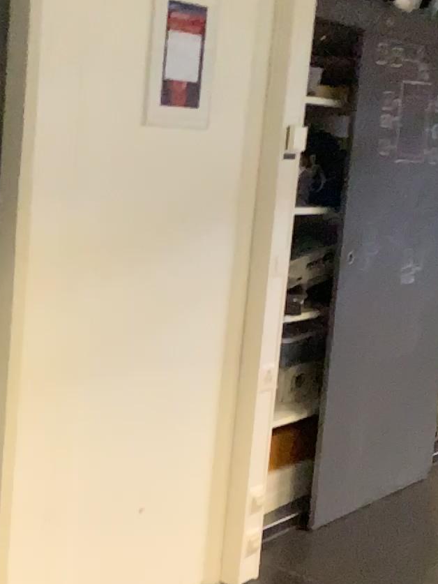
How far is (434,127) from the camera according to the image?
176 inches

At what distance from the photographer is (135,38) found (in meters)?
2.99

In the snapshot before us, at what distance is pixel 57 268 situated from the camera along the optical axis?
286 cm

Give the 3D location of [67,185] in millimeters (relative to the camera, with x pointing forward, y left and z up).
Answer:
(2840, 389, 274)

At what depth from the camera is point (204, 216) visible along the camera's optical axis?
3384mm

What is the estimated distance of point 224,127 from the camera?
11.1 feet

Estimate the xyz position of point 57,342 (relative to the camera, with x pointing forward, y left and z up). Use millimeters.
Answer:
(2906, 424, -132)

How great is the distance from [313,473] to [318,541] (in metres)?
0.26

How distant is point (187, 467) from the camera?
3.53 m

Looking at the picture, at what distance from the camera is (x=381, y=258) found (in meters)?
4.47

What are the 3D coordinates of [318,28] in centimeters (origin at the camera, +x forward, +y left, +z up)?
(405, -36, 96)

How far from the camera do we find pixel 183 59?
3172mm

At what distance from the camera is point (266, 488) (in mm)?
4199
